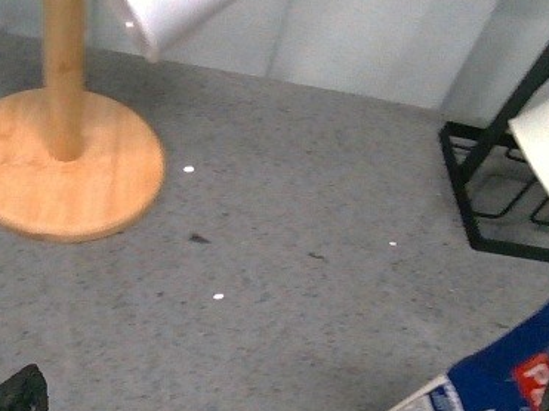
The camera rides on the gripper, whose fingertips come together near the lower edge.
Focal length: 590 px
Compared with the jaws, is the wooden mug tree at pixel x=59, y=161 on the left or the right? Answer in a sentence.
It's left for the wooden mug tree at pixel x=59, y=161.
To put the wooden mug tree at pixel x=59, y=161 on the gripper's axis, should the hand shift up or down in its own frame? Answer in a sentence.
In the tool frame, the vertical direction toward the wooden mug tree at pixel x=59, y=161 is down.
